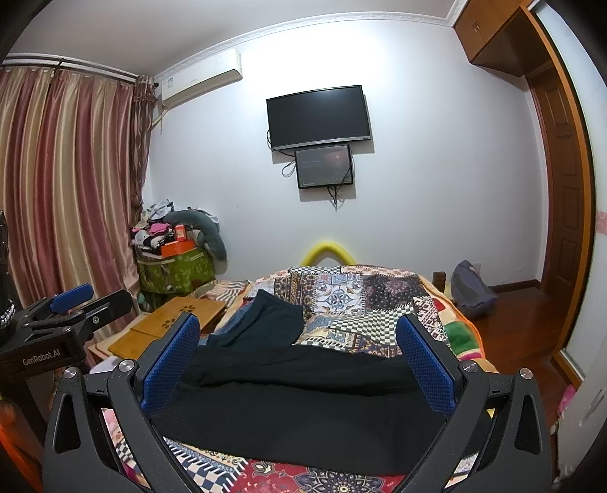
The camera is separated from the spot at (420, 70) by 4.0 feet.
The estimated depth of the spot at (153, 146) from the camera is 6.2 feet.
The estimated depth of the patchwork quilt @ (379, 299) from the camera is 2.6 feet.
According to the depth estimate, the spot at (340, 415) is 1.0 feet from the camera.
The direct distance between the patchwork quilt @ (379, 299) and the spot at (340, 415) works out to 1.8 feet.
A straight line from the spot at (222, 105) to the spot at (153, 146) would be 2.9 feet long.
